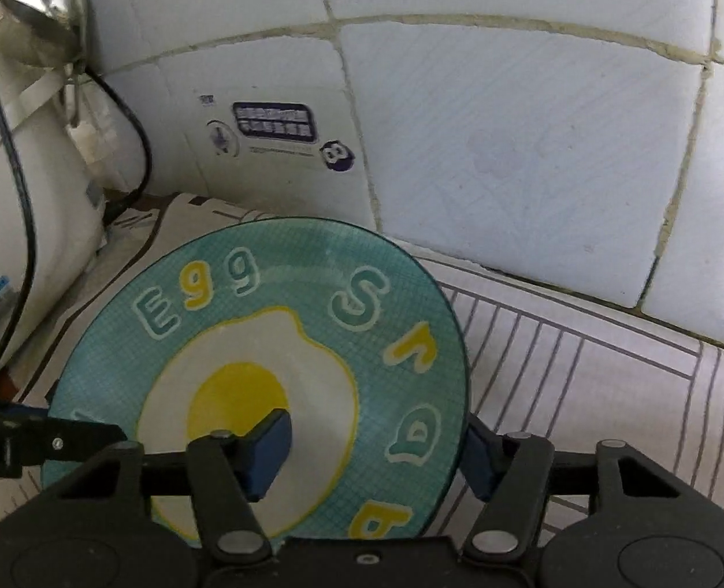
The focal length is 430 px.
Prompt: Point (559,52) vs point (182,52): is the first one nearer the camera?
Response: Yes

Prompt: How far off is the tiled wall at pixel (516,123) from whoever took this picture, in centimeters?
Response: Approx. 14.1 centimetres

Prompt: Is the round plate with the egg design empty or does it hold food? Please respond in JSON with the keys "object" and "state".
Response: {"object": "round plate", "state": "empty"}

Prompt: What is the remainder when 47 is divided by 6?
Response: The remainder when 47 is divided by 6 is 5.

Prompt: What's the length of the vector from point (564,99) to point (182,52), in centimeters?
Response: Approx. 19.5 centimetres

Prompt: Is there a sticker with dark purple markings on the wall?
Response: Yes, there is a sticker with dark purple markings on the wall.

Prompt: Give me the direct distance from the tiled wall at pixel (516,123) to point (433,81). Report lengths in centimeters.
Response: Approx. 3.5 centimetres

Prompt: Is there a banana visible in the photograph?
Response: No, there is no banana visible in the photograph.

